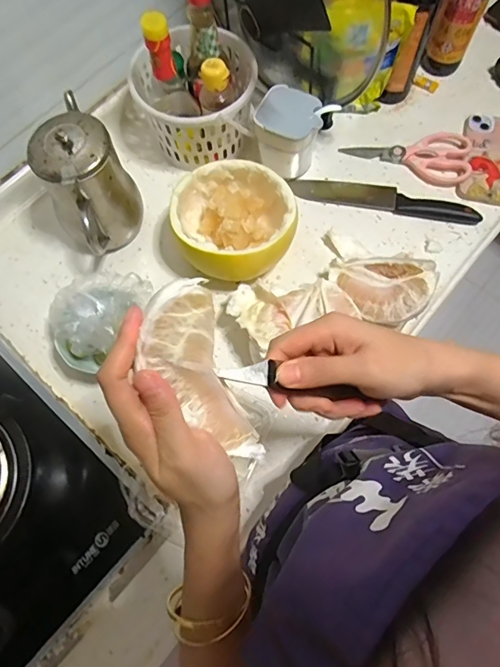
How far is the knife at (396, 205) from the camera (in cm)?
66.9
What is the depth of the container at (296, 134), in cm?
65.4
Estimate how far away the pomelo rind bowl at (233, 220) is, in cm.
61.1
